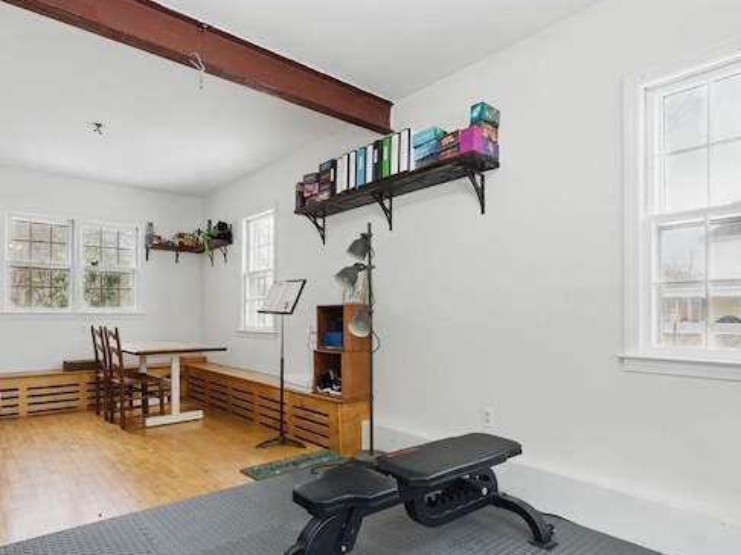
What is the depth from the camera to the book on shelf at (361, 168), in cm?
362.5
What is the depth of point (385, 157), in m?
3.383
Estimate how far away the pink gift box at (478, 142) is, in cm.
288.3
